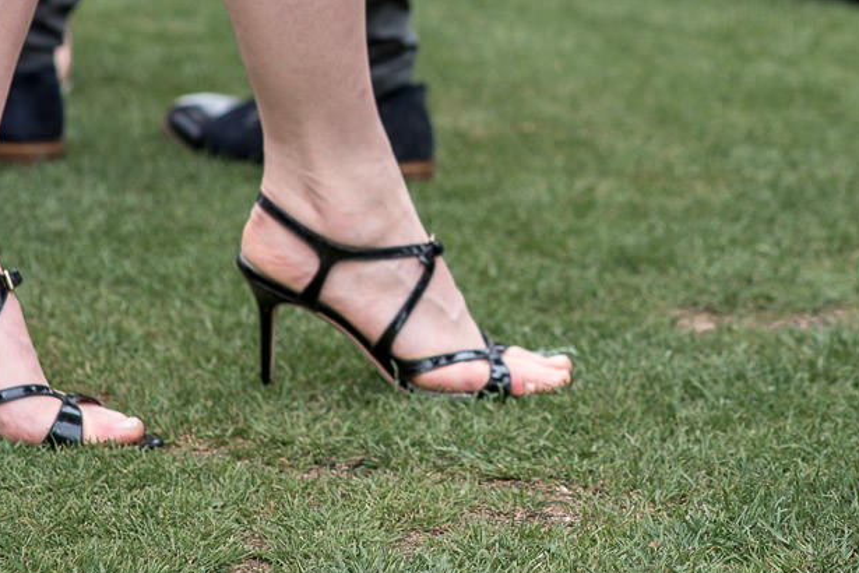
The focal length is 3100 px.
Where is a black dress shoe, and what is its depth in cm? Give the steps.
Pixel: (247, 130)
Edges: (164, 122), (430, 133)
Apparent span = √((430 − 164)² + (133 − 122)²) = 266 px
Real span ≈ 20.2 cm
Depth = focal length × real span / apparent span = 3100 × 20.2 / 266 = 235.4 cm
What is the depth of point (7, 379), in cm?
169.2
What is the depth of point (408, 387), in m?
1.814
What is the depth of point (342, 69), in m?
1.781
